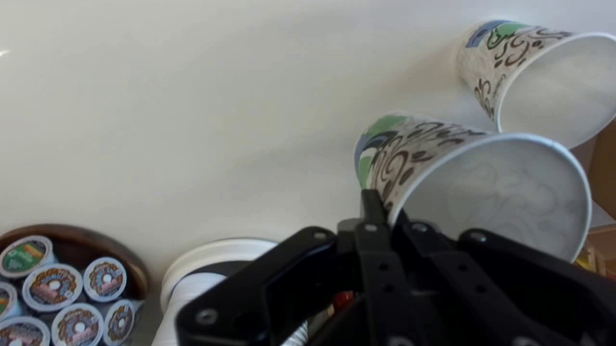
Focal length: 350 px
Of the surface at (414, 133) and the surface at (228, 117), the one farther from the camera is the surface at (228, 117).
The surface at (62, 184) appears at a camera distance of 39.6 cm.
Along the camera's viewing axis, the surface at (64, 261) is 38.5 cm out.
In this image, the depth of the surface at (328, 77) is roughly 33.5 cm.
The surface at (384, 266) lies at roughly 9.8 cm from the camera.
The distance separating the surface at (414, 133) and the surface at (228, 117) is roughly 22.9 cm.
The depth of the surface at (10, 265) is 36.7 cm.
